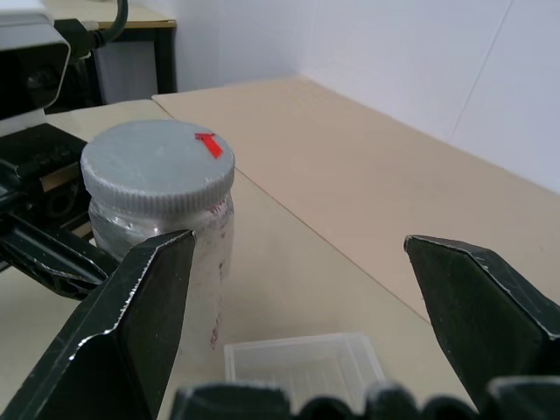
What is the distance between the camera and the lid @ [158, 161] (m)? 0.116
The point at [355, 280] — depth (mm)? 328
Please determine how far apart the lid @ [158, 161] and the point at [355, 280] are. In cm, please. 25.6
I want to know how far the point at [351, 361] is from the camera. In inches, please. 9.9
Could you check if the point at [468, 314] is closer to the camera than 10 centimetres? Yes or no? Yes.
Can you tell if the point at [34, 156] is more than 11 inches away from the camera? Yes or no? No.
